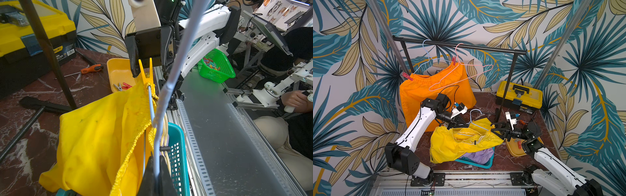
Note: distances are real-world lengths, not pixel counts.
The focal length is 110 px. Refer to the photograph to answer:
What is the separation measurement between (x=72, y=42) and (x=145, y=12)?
495mm

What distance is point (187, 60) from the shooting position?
455 millimetres

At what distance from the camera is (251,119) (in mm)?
716

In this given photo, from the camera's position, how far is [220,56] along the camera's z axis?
98.3 cm

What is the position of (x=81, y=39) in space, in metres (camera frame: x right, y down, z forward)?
(-0.432, -0.314, 0.635)

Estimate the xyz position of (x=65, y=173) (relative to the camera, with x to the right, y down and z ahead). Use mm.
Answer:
(-151, 119, 182)

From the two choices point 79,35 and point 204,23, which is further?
point 79,35

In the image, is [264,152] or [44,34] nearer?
[44,34]

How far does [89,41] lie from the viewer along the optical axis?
648 millimetres

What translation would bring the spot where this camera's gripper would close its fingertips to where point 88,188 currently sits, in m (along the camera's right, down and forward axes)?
(-0.117, 0.096, 0.093)

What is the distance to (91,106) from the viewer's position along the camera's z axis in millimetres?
258

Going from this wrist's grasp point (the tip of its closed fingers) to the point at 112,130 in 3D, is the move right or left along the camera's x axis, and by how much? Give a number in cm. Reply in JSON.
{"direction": "left", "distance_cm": 9.5}

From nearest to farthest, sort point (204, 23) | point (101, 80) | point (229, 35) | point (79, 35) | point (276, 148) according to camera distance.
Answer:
point (204, 23) → point (229, 35) → point (101, 80) → point (79, 35) → point (276, 148)

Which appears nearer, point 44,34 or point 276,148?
point 44,34

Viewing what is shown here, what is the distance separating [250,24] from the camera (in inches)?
25.13

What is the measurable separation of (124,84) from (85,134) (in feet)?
1.046

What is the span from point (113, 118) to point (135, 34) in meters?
0.175

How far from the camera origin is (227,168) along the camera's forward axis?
1.421 ft

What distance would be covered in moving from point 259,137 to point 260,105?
292 mm

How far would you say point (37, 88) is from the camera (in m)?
0.405

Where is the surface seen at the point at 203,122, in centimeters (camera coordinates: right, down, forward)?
(23.7, 11.5, 55.1)

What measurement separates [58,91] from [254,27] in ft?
3.357

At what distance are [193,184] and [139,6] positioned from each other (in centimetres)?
47.4

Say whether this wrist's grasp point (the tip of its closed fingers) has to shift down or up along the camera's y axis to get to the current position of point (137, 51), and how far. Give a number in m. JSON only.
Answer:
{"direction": "up", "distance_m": 0.134}

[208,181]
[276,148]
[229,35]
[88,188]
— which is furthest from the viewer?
[276,148]

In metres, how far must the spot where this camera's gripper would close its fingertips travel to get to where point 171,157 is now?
0.281

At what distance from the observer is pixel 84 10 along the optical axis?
0.540 metres
